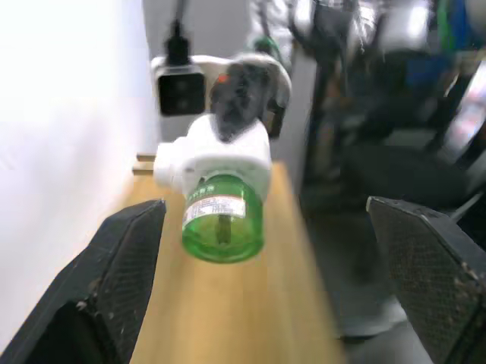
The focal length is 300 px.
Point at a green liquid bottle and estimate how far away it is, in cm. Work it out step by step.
Pixel: (223, 218)
Opposite edges: (222, 175), (222, 262)
Apparent size = 262 - 175 = 87 px
Physical size ≈ 4.7 cm
Depth = focal length * physical size / apparent size = 300 * 4.7 / 87 = 16.2 cm
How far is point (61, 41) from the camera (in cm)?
38.4
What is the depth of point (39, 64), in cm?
34.3
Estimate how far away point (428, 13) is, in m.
0.270
